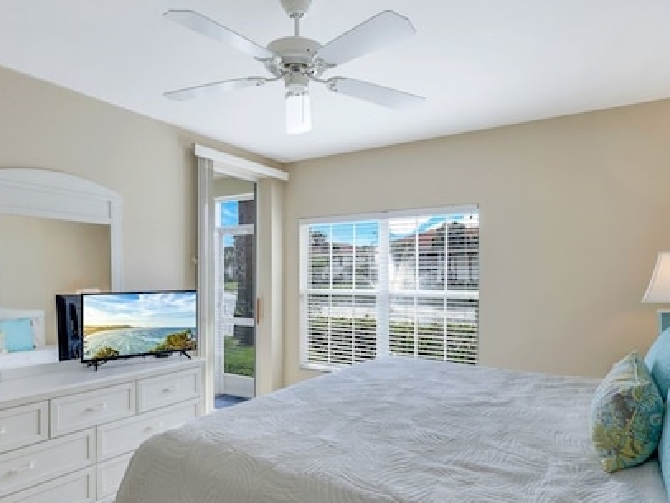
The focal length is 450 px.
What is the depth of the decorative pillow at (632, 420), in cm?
130.0
